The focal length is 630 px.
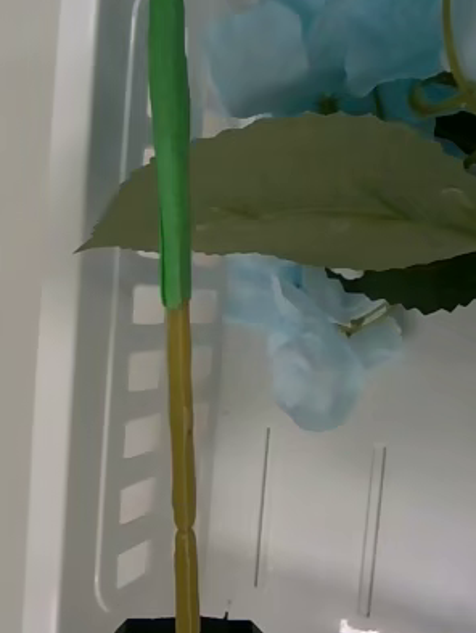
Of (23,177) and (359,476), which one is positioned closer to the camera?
(359,476)

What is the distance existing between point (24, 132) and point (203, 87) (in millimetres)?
127

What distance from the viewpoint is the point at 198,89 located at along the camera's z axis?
0.941 feet

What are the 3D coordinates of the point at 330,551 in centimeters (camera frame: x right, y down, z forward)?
(4.0, 10.3, 27.7)

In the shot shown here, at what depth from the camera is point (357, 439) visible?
0.900 feet

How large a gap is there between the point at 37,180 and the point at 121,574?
0.223 meters

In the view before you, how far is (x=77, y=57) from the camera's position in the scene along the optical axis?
0.690ft

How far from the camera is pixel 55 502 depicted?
209mm

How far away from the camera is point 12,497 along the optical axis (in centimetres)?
35.7

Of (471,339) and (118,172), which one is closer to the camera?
(118,172)

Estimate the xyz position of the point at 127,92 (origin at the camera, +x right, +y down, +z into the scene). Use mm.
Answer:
(-40, -81, 224)

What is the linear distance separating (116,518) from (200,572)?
0.085 meters

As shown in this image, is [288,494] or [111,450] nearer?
[111,450]

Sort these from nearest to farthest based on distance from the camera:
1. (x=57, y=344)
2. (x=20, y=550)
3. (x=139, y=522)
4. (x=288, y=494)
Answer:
1. (x=57, y=344)
2. (x=139, y=522)
3. (x=288, y=494)
4. (x=20, y=550)

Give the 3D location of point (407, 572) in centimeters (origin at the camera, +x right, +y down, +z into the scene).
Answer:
(7.0, 10.7, 26.6)

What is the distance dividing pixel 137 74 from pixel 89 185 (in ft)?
0.160

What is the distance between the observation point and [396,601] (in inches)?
10.49

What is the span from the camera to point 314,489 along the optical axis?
0.921 feet

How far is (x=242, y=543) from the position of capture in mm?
290

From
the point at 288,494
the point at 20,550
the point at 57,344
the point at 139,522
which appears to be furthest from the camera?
the point at 20,550

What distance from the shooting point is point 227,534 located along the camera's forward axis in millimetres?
292

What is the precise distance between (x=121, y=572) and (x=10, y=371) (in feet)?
0.549
